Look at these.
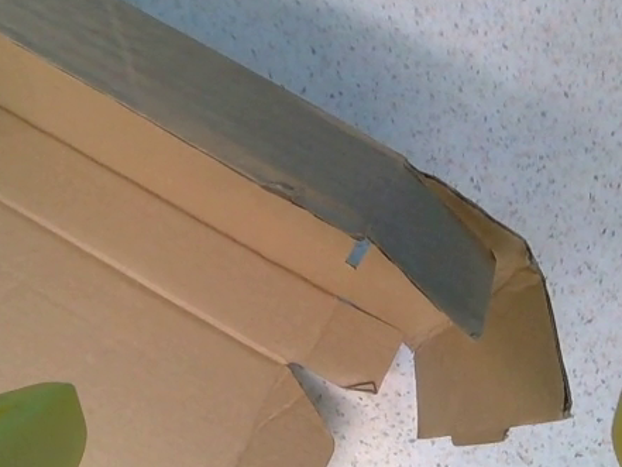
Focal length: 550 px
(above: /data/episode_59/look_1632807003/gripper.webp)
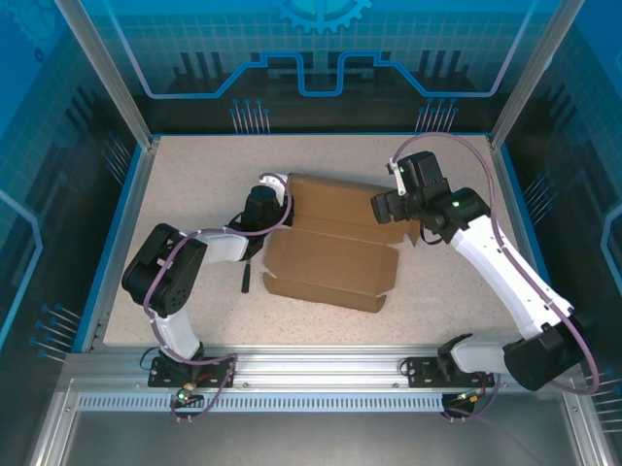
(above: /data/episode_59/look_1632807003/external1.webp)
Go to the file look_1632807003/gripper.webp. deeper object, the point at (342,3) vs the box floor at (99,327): point at (342,3)
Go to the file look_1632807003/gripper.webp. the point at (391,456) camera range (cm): 32.7
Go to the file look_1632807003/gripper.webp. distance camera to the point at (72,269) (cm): 33.7
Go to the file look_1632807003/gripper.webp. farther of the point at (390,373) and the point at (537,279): point at (390,373)
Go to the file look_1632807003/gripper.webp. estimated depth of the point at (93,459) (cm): 31.4
